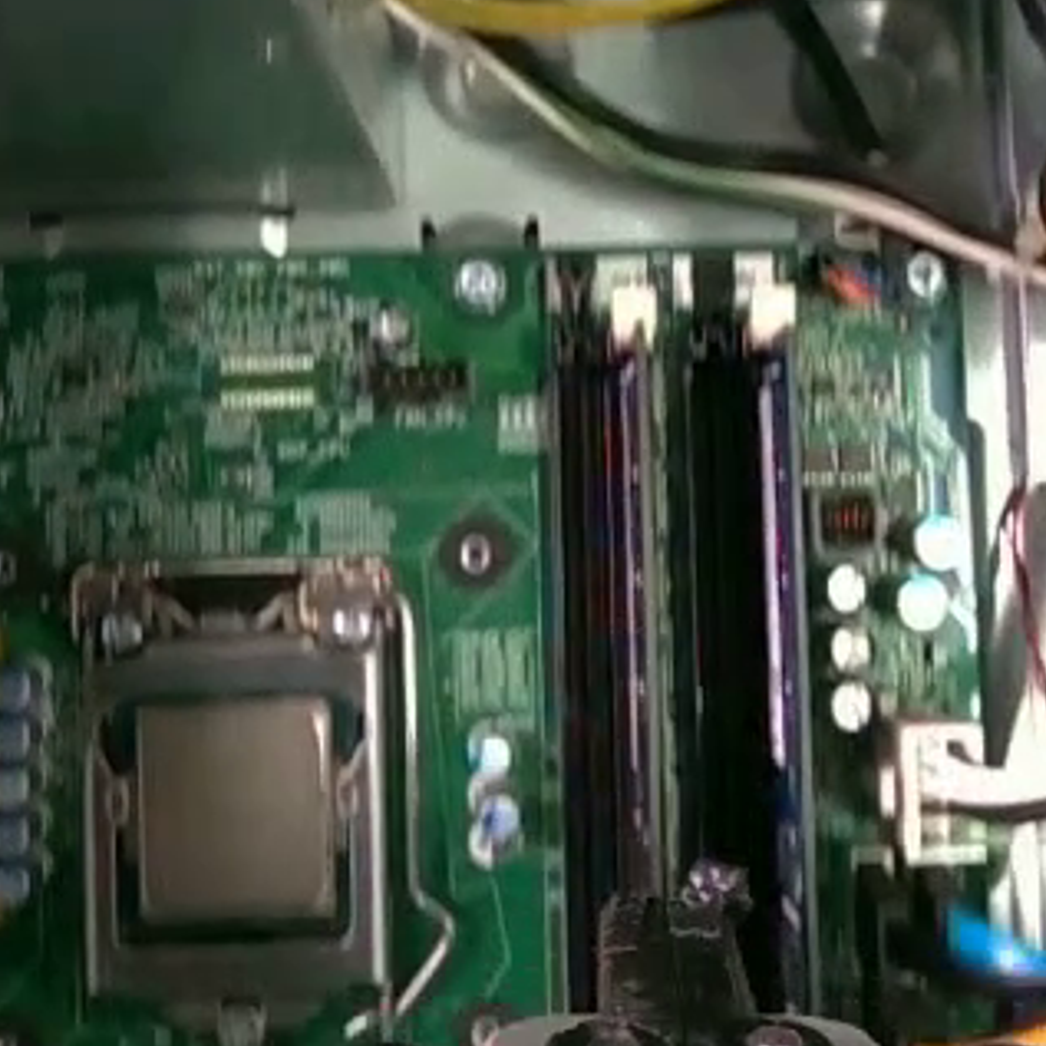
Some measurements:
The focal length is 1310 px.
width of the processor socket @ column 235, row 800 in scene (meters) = 0.031
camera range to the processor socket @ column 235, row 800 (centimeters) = 20.1
